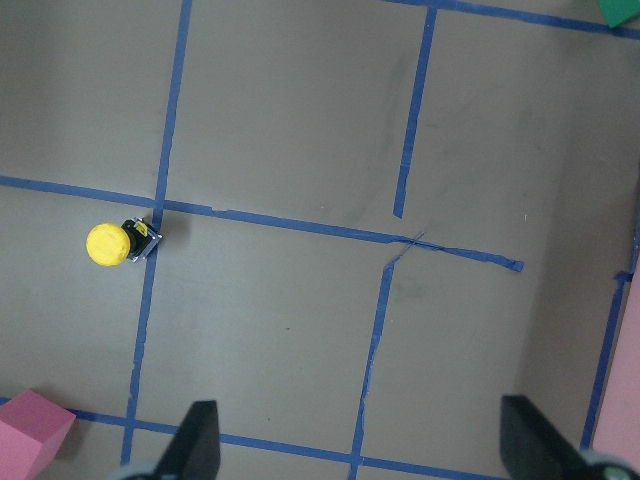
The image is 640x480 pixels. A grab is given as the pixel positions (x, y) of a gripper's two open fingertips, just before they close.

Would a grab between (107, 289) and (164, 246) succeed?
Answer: No

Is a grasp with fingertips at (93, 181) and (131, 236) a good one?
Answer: No

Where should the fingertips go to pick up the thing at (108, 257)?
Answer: [[116, 211], [131, 272]]

